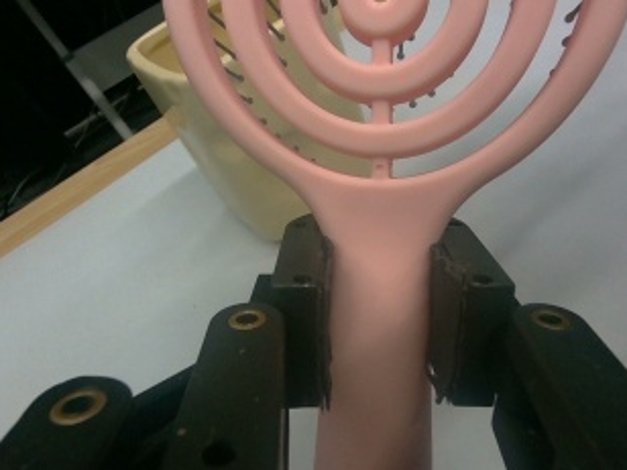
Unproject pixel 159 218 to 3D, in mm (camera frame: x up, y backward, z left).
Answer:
(11, -315, 107)

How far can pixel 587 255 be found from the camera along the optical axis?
0.633 feet

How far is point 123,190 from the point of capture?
35.7 centimetres

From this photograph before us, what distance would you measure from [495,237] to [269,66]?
0.175 m

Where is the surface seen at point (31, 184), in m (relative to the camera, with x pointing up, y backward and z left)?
(0.202, -1.789, 1.115)

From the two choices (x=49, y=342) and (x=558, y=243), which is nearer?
(x=558, y=243)

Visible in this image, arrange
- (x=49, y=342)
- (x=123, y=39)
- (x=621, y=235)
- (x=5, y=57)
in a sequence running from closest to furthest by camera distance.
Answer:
(x=621, y=235), (x=49, y=342), (x=5, y=57), (x=123, y=39)

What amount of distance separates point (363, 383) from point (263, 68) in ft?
0.196

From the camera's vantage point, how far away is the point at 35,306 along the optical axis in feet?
0.973

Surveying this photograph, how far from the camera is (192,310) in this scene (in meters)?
0.249

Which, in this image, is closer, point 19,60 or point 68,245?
point 68,245

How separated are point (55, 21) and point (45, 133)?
348 mm

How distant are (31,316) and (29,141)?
1.463m

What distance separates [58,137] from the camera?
58.99 inches

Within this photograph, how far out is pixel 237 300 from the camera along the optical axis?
0.243 meters

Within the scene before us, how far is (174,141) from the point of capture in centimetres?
37.9

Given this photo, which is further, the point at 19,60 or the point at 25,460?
the point at 19,60

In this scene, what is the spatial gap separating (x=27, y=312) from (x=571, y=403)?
32.9 centimetres

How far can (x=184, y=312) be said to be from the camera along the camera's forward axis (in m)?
0.250

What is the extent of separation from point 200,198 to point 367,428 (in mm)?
254

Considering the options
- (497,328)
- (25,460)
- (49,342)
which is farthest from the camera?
(49,342)

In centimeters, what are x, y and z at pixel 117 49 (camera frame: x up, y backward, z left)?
(62.1, -150.2, 65.6)

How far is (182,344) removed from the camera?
23.5 centimetres
